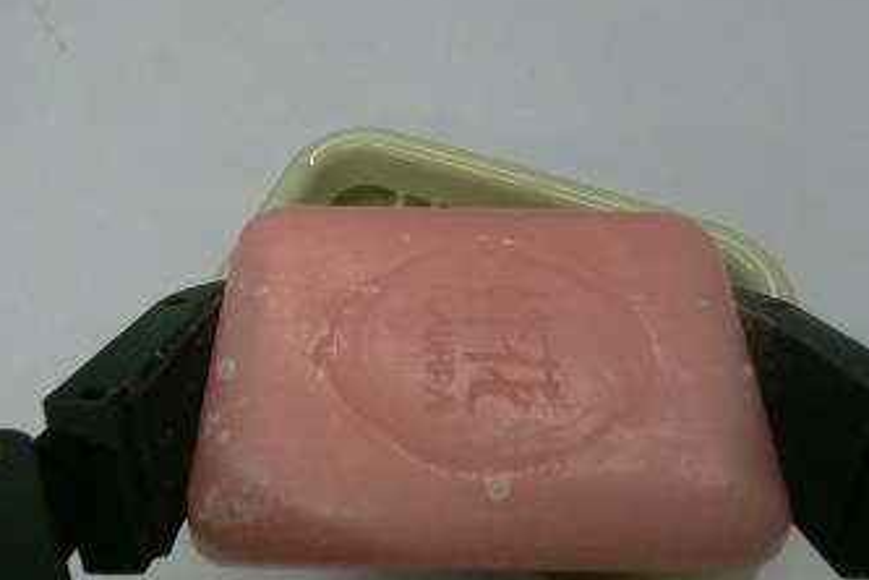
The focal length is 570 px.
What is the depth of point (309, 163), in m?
0.145
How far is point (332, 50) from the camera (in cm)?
20.9
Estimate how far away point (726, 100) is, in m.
0.187
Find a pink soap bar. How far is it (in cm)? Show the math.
Location: (484, 406)
Endpoints: (209, 384), (757, 394)
Size in pixels = sqrt((757 - 209)^2 + (394 - 384)^2) = 548 px
Actual size: about 7.2 cm
Distance = focal length * actual size / size in pixels = 570 * 7.2 / 548 = 7.5 cm
